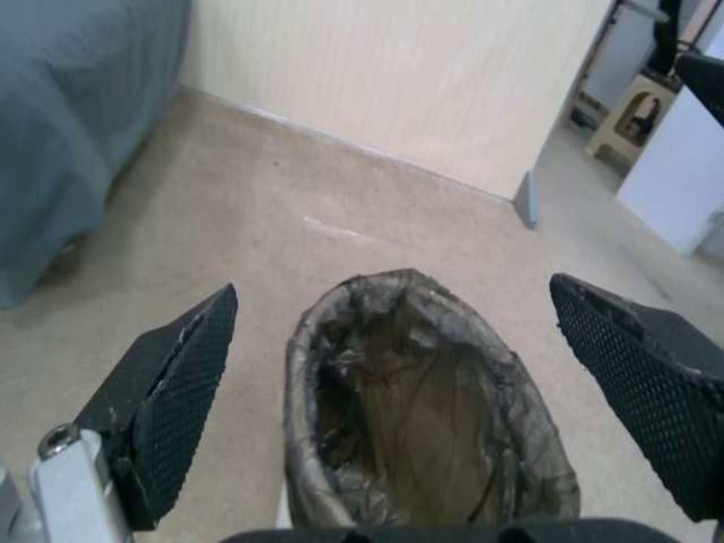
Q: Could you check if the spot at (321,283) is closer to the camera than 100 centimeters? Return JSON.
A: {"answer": true}
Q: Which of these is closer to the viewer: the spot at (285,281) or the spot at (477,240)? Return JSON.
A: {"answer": "spot at (285,281)"}
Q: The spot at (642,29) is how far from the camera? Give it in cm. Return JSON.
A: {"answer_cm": 308.1}
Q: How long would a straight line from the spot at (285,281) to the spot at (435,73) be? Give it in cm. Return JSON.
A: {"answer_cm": 78.4}
